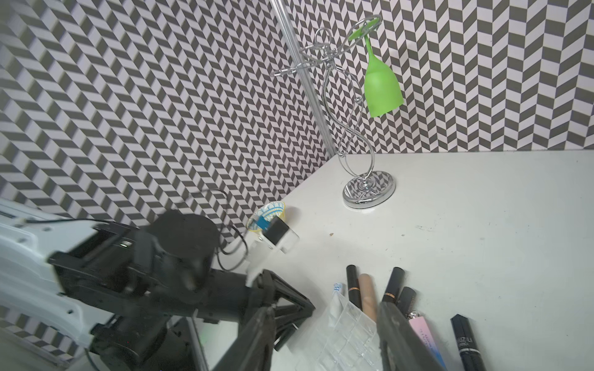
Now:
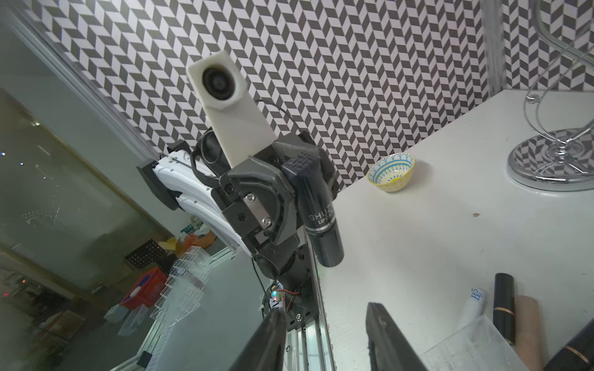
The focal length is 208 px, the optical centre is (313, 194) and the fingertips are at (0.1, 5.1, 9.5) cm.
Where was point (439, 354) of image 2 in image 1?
[320, 346]
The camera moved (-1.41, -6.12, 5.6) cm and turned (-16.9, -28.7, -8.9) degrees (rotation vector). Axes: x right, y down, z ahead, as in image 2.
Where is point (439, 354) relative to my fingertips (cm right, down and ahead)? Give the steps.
In image 1: (320, 346)
Lens distortion: small
Without the rotation = (320, 346) rotated by (16.9, 28.7, 8.9) degrees = (406, 285)
Disparity in y = 285 - 354 = -69 px
Pixels from centre = 285 - 194 = 91 px
Depth = (focal length × move down - pixels from centre × move ahead) / disparity = (208 × (-6.12) - 91 × 5.6) / (-69) = (-1272.96 - 509.6) / (-69) = -1782.56 / (-69) = 25.8 cm
Right of the camera ≈ 15.7 cm
Down from the camera ≈ 18.6 cm
From the fingertips = (right, down, depth) - fingertips = (15.7, 18.6, 25.8) - (0.1, 5.1, 9.5) = (15.6, 13.5, 16.3) cm
Would closing now pinch that exact spot? no
